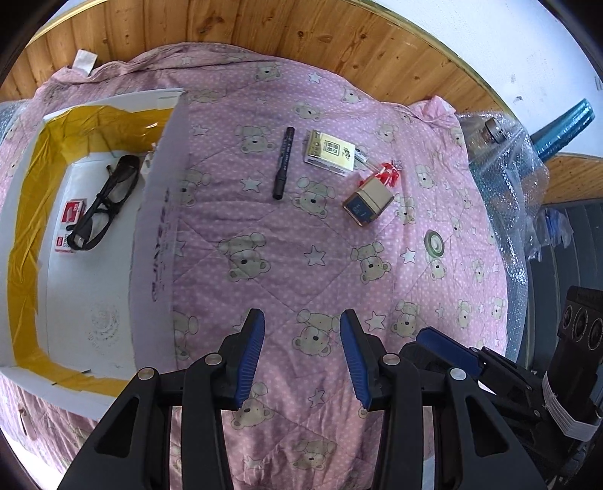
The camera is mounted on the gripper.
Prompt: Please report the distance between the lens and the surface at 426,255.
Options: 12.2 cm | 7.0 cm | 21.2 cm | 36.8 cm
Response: 36.8 cm

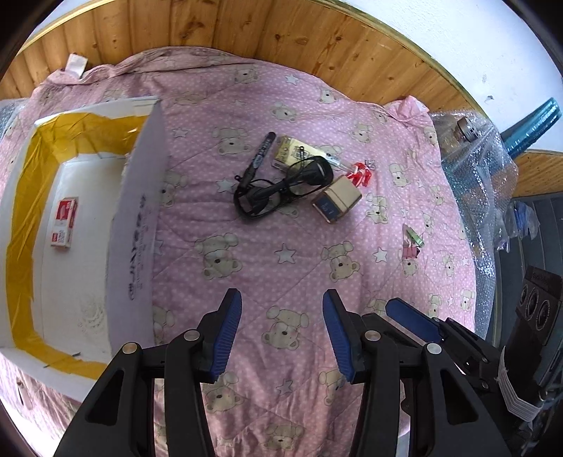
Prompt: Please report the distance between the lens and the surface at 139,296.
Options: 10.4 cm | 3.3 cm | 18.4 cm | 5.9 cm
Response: 18.4 cm

